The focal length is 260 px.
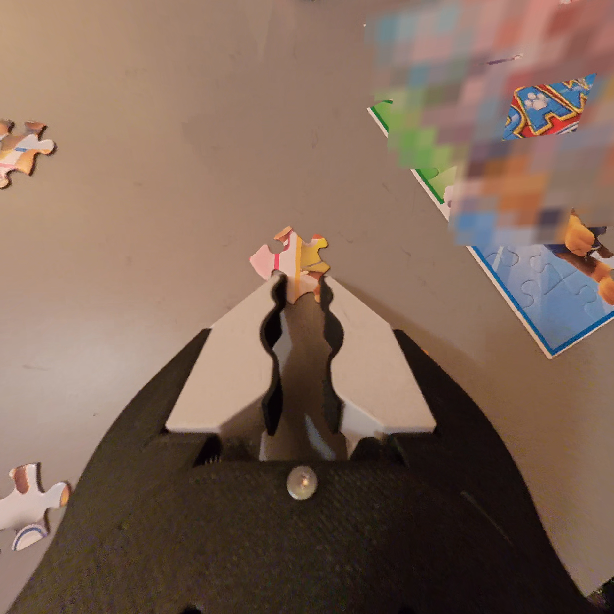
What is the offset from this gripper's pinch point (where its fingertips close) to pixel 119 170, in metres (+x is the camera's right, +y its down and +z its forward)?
(-0.121, -0.073, 0.013)

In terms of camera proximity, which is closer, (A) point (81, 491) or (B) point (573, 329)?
(A) point (81, 491)

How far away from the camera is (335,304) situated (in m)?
0.111

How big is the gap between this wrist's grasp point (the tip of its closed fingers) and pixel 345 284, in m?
0.023

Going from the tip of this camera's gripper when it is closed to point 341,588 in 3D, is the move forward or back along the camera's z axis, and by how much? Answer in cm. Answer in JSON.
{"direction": "back", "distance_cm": 11.4}

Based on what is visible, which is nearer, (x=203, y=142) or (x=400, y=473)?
(x=400, y=473)

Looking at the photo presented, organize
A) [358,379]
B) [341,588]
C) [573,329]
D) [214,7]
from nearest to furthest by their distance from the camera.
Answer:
[341,588]
[358,379]
[573,329]
[214,7]

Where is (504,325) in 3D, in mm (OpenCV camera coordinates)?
(116, 11, 151)

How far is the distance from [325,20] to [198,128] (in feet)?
0.437

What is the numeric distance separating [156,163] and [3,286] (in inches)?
4.48

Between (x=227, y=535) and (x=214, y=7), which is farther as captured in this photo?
(x=214, y=7)

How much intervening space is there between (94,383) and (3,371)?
5.0 cm

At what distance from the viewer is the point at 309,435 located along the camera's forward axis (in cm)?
13.6

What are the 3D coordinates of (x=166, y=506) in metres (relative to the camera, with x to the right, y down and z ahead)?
(-0.025, 0.036, 0.047)

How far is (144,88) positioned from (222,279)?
5.97 inches

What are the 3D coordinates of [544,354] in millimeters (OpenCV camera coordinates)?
(136, 27, 148)

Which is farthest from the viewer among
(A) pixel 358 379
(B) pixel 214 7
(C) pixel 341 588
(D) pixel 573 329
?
(B) pixel 214 7

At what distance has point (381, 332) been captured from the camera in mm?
95

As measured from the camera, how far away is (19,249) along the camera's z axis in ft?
0.501

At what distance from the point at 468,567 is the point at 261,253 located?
147 millimetres

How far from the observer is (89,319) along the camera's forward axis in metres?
0.146

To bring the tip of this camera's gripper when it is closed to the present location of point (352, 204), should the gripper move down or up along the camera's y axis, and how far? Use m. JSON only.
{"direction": "up", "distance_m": 0.051}

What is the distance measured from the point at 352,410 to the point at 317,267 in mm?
101

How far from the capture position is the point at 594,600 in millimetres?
130

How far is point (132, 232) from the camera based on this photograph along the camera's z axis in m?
0.157

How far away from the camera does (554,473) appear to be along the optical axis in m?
0.135

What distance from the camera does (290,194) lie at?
166 mm
